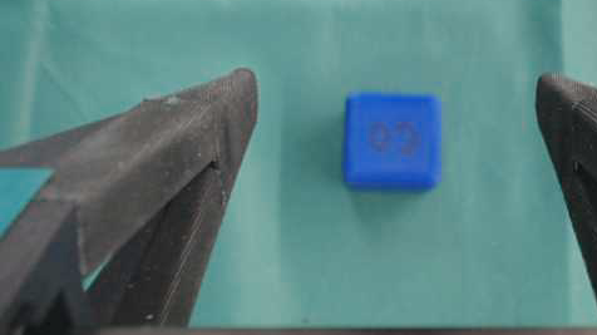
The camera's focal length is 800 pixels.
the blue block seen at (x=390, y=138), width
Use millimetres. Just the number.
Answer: 38
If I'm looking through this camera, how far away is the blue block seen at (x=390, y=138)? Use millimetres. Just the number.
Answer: 320
